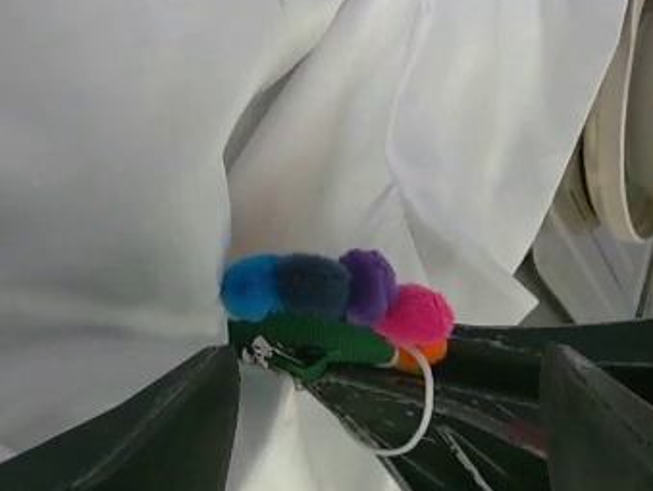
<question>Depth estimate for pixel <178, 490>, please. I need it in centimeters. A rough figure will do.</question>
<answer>I'd say 11 centimeters.</answer>
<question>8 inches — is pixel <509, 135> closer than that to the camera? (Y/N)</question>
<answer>N.</answer>
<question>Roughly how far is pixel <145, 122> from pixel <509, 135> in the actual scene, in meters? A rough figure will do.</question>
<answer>About 0.21 meters, straight-line.</answer>
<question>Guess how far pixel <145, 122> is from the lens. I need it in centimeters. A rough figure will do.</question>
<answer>Estimated at 18 centimeters.</answer>
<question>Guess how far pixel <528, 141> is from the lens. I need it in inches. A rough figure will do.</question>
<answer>Depth: 14 inches.</answer>
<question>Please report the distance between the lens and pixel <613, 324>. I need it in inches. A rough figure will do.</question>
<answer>Somewhere near 8 inches.</answer>
